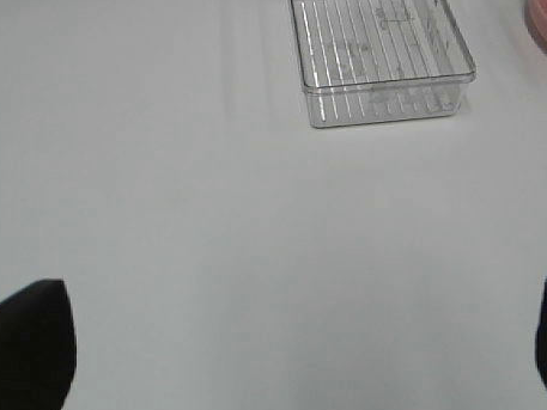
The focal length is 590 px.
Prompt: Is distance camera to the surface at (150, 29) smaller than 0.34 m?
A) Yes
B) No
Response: B)

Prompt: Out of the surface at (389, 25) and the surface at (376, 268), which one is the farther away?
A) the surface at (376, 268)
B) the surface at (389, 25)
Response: B)

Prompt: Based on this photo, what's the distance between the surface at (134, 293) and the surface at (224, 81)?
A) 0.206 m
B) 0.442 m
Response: A)

